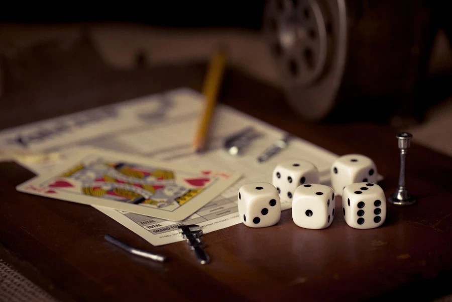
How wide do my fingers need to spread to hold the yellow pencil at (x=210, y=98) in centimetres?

A grasp on the yellow pencil at (x=210, y=98) requires a jaw opening of about 0.6 cm.

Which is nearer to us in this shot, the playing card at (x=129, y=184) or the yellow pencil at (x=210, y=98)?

Between the playing card at (x=129, y=184) and the yellow pencil at (x=210, y=98), the one that comes first in depth is the playing card.

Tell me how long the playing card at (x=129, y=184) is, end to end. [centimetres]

Tip to tip, the playing card at (x=129, y=184) measures about 8.3 cm.

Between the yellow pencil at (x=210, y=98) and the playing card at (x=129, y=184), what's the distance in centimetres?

Going straight from the yellow pencil at (x=210, y=98) to the playing card at (x=129, y=184) covers 10.3 cm.

